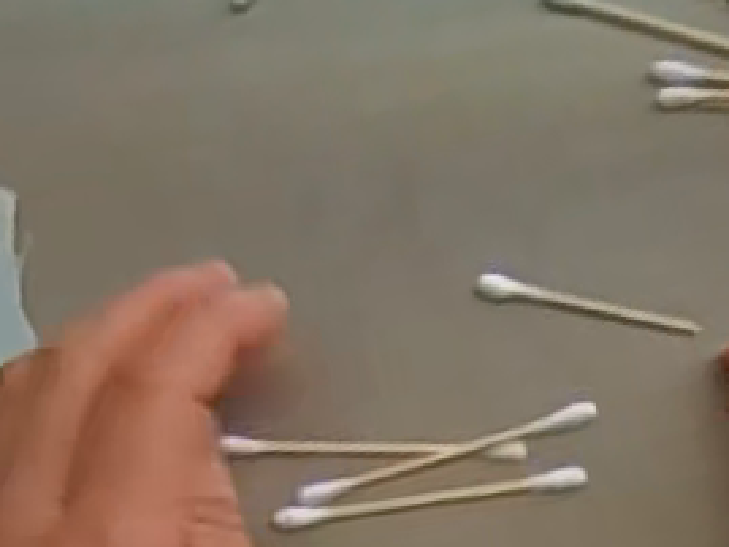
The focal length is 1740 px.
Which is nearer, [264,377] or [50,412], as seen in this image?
[50,412]

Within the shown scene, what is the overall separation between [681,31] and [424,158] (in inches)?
2.86

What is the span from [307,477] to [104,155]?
94 mm

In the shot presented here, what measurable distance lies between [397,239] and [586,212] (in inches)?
1.84

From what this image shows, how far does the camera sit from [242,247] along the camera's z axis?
422mm

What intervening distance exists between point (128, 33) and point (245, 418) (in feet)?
0.334

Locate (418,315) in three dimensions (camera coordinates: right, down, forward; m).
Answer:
(0.013, 0.010, 0.419)

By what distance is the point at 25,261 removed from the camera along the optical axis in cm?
42.1

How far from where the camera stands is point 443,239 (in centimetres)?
42.3

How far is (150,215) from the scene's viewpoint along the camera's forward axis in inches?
16.73

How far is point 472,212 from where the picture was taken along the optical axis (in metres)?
0.425

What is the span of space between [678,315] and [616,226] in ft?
0.087

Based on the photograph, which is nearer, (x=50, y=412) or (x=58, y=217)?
(x=50, y=412)

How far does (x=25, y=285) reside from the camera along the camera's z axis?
42.0 centimetres

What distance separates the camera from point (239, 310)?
14.60 inches

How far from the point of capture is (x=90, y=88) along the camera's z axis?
1.412ft

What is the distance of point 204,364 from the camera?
35.5 centimetres

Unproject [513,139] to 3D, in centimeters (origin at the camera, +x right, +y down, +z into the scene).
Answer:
(3.7, -3.3, 42.9)

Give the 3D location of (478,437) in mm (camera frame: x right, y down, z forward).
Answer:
(27, 39, 411)

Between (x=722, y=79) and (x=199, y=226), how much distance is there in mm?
134

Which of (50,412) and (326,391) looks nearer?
(50,412)
